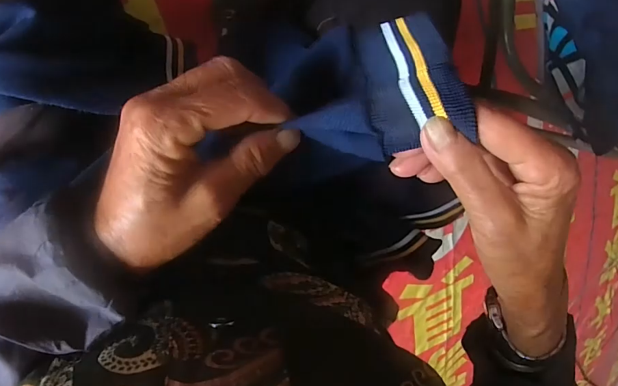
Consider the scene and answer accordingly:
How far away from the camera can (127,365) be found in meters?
0.177

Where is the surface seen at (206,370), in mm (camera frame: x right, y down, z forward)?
(-47, 84, 181)

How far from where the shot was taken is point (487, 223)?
186mm

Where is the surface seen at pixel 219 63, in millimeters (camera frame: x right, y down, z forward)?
(-41, -65, 198)

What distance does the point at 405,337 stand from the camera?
107.1cm

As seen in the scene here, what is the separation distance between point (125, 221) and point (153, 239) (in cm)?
1.6

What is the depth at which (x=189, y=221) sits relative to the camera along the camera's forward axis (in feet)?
0.604

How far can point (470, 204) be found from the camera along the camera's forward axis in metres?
0.189

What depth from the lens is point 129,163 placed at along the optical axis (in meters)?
0.175

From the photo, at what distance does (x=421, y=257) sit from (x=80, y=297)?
264 mm

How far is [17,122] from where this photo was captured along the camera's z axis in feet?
0.776

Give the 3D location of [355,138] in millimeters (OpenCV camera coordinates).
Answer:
(23, -27, 203)

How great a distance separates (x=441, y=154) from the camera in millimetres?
189

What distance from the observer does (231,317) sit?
21.8cm
